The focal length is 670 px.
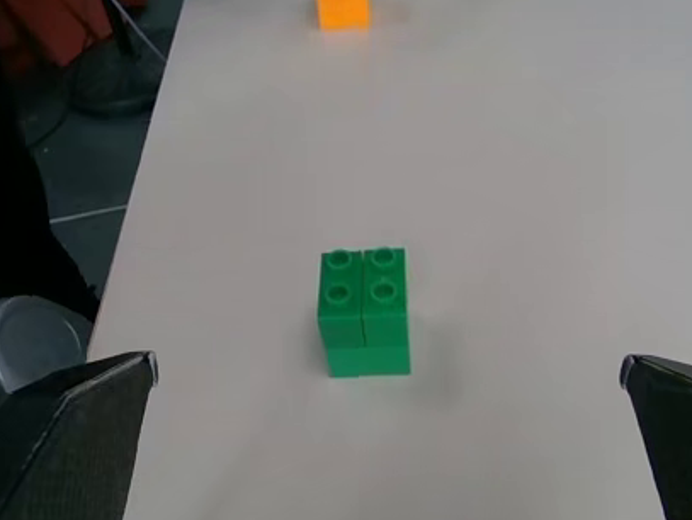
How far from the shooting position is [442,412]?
23.7 cm

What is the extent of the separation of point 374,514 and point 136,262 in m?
0.167

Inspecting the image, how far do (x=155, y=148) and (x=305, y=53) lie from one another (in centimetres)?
11.6

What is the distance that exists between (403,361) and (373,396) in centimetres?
1.7

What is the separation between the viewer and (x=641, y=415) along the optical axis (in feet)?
0.315

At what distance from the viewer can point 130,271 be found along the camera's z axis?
30.7 centimetres

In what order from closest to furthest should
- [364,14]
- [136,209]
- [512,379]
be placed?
1. [512,379]
2. [136,209]
3. [364,14]

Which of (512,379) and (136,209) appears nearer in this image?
(512,379)

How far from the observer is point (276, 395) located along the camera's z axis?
0.811 ft

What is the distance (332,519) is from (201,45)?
13.27 inches

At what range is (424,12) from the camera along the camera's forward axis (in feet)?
1.465

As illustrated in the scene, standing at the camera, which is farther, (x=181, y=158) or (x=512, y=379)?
(x=181, y=158)

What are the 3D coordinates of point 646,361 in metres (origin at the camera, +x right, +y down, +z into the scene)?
(0.044, 0.015, 0.096)

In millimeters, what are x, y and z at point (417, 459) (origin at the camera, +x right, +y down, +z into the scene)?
(24, 68, 224)

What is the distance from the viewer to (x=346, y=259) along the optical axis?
0.238m

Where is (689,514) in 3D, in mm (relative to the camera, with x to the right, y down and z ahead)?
(43, 32, 81)

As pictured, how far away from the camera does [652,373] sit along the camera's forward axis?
0.093 metres

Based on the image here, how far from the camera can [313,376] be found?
252mm

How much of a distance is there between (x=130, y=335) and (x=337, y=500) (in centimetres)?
11.6

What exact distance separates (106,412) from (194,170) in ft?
0.943

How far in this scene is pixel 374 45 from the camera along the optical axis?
0.425 meters

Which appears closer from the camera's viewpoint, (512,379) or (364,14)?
(512,379)

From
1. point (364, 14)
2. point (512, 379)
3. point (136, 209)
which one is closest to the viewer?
point (512, 379)
